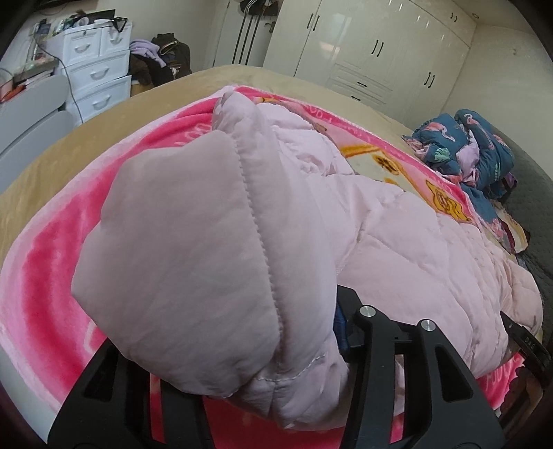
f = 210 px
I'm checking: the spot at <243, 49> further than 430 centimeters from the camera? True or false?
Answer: false
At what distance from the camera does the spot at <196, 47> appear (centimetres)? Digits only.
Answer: 203.9
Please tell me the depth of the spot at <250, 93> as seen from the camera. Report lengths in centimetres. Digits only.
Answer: 59.5
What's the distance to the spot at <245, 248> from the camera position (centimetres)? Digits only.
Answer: 5.4
